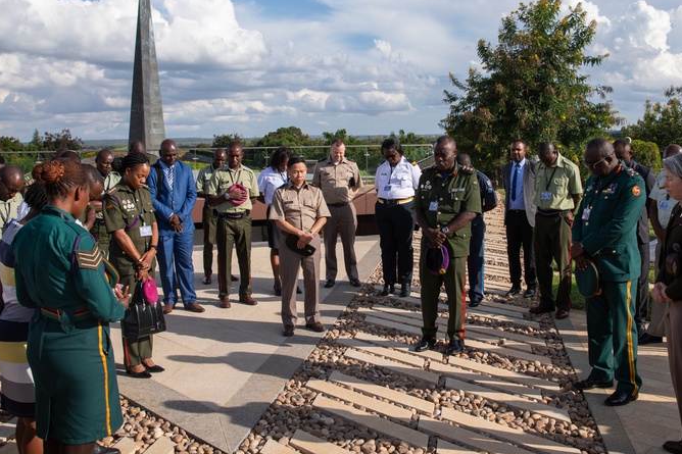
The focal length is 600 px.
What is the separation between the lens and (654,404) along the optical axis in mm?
4318

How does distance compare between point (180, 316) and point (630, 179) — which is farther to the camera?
point (180, 316)

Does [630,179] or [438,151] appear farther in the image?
[438,151]

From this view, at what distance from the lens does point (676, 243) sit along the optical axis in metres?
3.51

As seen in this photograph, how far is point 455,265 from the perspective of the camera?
5330 millimetres

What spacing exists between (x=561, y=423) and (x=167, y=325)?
412 centimetres

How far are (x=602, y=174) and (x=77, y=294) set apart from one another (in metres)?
3.62

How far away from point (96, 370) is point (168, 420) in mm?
1608

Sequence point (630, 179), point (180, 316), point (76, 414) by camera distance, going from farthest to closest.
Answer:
1. point (180, 316)
2. point (630, 179)
3. point (76, 414)

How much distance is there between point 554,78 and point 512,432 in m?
11.4

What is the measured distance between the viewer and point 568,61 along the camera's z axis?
45.2 ft

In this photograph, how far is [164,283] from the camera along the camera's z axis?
23.4 feet

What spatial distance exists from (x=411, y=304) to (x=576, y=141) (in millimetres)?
9126

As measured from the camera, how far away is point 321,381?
508 cm

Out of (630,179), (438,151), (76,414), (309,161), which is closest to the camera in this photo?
(76,414)

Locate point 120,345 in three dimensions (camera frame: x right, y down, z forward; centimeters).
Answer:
(-208, 112, 602)

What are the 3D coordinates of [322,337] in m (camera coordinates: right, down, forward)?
(-0.18, 1.10, 6.12)

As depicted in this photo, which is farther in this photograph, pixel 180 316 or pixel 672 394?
pixel 180 316

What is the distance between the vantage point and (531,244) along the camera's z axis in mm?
7245

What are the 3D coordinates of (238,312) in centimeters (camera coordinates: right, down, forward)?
(-116, 97, 706)

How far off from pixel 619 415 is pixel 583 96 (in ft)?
38.4

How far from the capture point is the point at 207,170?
9.32 metres

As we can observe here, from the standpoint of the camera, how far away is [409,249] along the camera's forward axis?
7.65 metres
